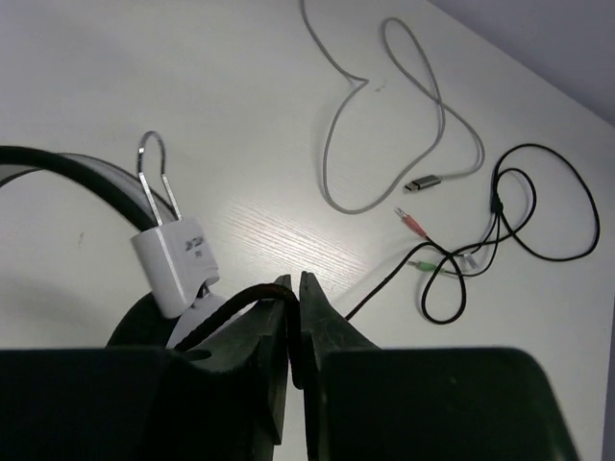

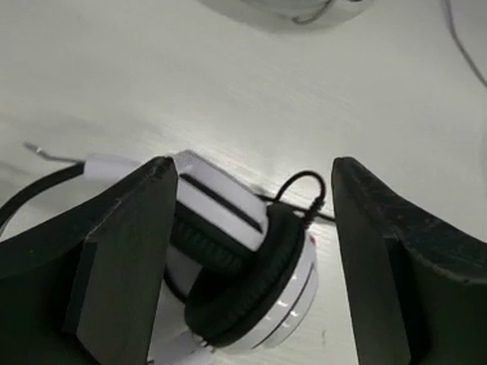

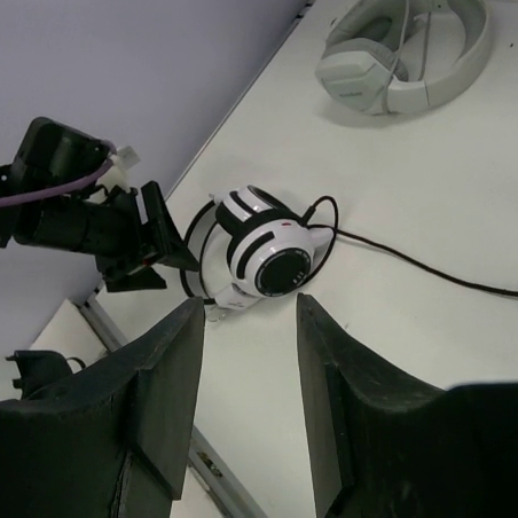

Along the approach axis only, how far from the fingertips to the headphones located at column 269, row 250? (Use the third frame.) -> 8.3 in
